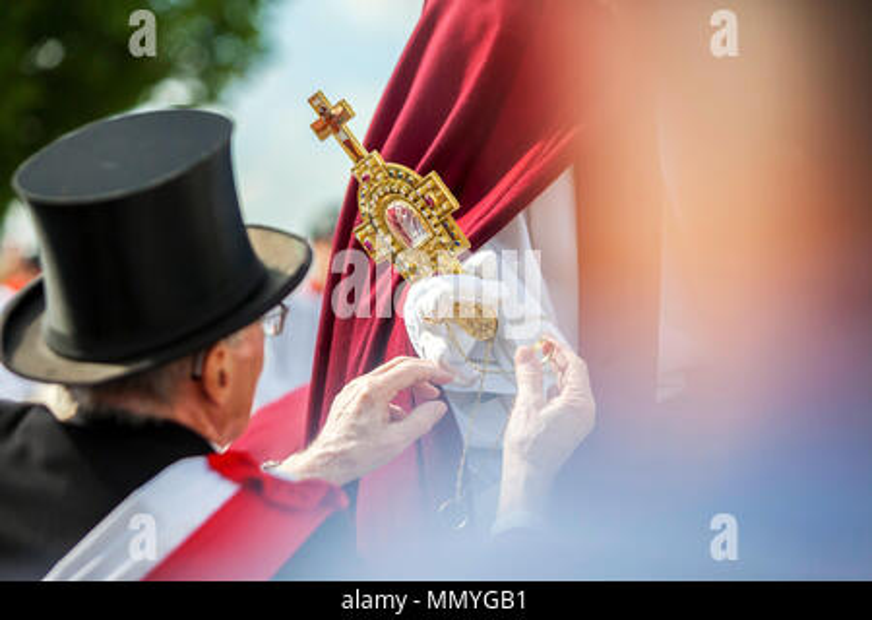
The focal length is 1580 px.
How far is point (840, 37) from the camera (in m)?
1.726
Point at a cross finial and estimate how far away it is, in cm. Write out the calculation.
Position in the image: (336, 124)
Edge pixels: (314, 93), (361, 157)
Size in pixels = √((361 − 314)² + (157 − 93)²) = 79 px
Physical size ≈ 8.5 cm
Distance = focal length × physical size / size in pixels = 1580 × 8.5 / 79 = 170.0 cm
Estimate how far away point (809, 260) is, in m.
1.741
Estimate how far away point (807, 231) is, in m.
1.742
